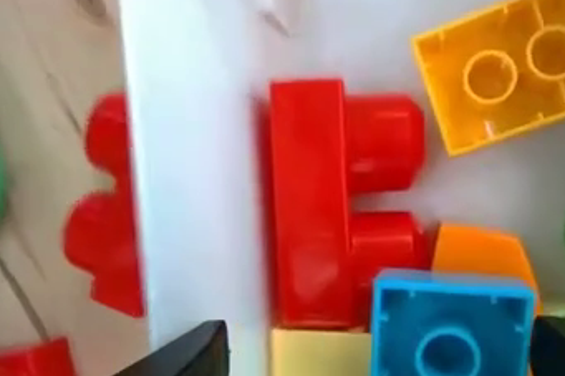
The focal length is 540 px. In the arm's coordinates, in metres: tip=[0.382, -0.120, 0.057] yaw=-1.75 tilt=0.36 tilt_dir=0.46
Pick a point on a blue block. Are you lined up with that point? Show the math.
Blue block: pixel (449, 351)
Where the gripper would land: (398, 342)
Gap right in the picture: about 0.011 m
Gap up in the picture: about -0.002 m
Picture right, in the arm's axes = (cos(yaw), sin(yaw)) = (cos(-1.75), sin(-1.75)) = (-0.178, -0.984)
Picture up, in the arm's axes = (-sin(yaw), cos(yaw)) = (0.984, -0.178)
Move = gap right * picture right + gap up * picture up = 0.011 * (-0.178, -0.984) + (-0.002) * (0.984, -0.178) = (-0.004, -0.010) m
New position = tip + move = (0.382, -0.120) + (-0.004, -0.010) = (0.378, -0.130) m
Distance to move = sqrt((-0.004)^2 + (-0.010)^2) = 0.011 m
Lined up (within 0.02 m)? 0.011 < 0.02, so yes
